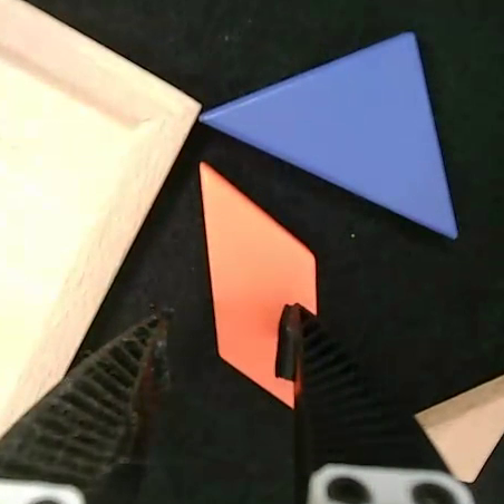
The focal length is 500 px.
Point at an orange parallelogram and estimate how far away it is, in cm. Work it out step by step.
Location: (254, 273)
Opposite edges: (212, 288), (316, 278)
Size in the image = √((316 - 212)² + (288 - 278)²) = 104 px
True size ≈ 2.6 cm
Depth = focal length · true size / size in the image = 500 · 2.6 / 104 = 12.5 cm
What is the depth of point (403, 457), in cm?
8.3
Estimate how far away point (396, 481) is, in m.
0.077
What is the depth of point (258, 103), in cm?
11.1
